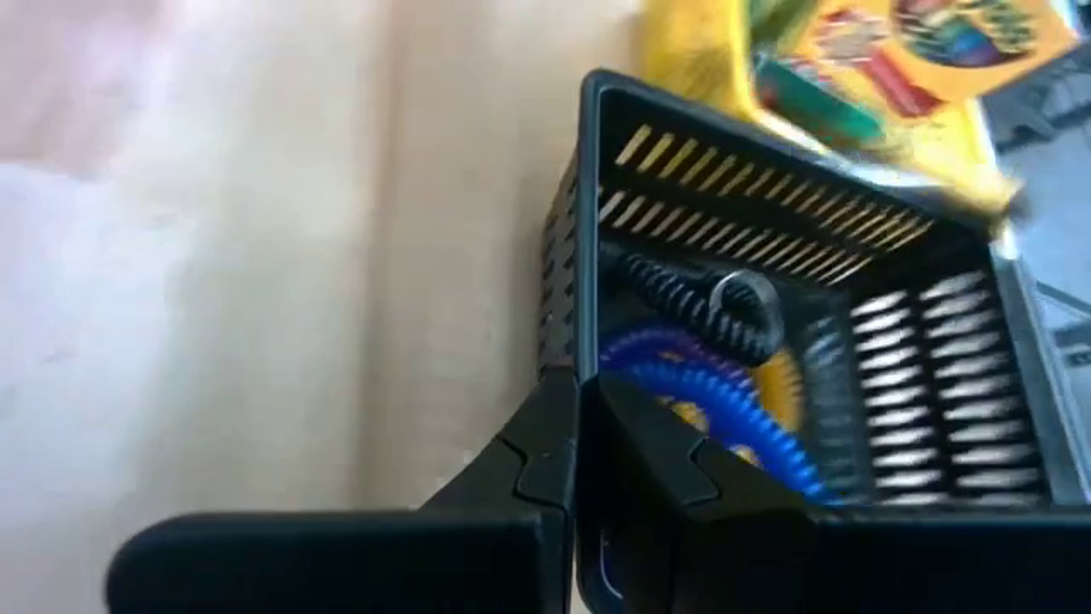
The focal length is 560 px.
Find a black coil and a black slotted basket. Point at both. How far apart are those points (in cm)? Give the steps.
Black coil: at (740, 330), depth ≈ 17.2 cm
Black slotted basket: at (933, 428), depth ≈ 18.7 cm
Offset in the image plane ≈ 7.9 cm
Depth offset = 18.7 − 17.2 = 1.5 cm
Total distance = √(offset in the image plane² + depth offset²) = √(7.9² + 1.5²) = 8.0 cm
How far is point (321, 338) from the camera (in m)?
0.13
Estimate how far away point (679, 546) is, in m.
0.06
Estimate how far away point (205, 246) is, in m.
0.12
